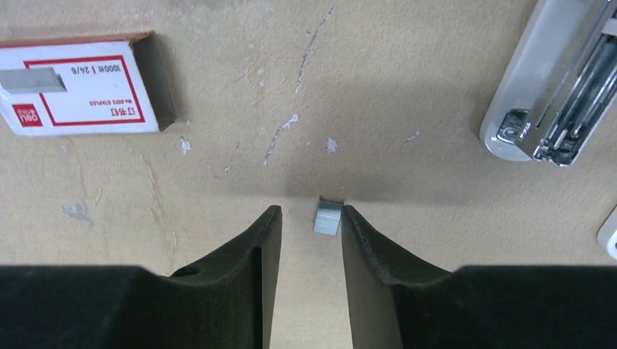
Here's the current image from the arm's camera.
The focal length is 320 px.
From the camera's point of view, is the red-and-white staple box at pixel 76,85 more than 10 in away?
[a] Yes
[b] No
b

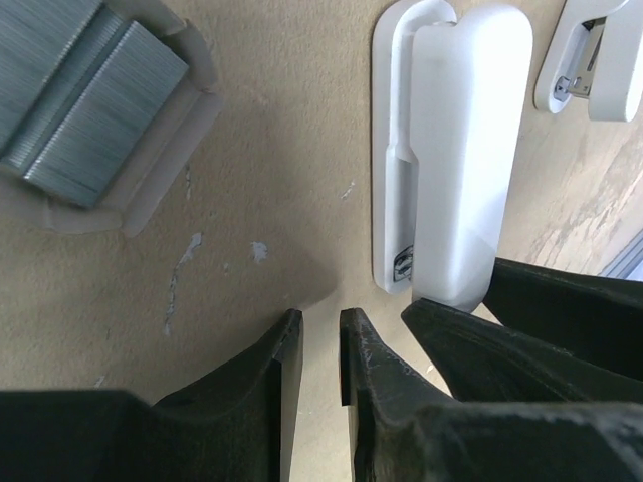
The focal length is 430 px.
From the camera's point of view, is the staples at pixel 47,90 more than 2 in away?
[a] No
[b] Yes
b

